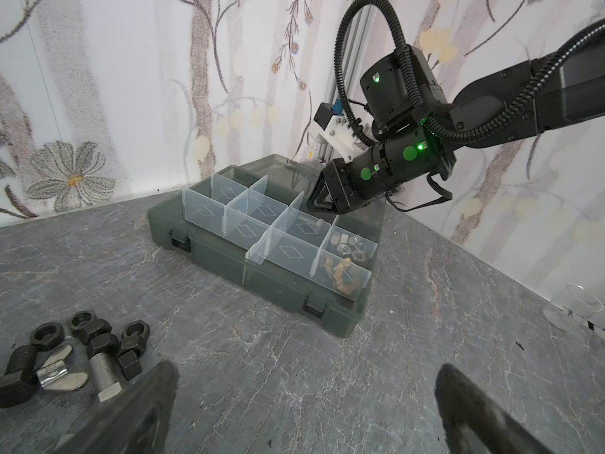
Is the black bolt at [14, 374] more or less of a hazard to an arm working on the left side of the view than to one on the right?
=> More.
Were the wing nut at [59, 375] exchanged with an item placed at the very middle of the picture, in which direction, right or left, would the item be carried?
=> Left.
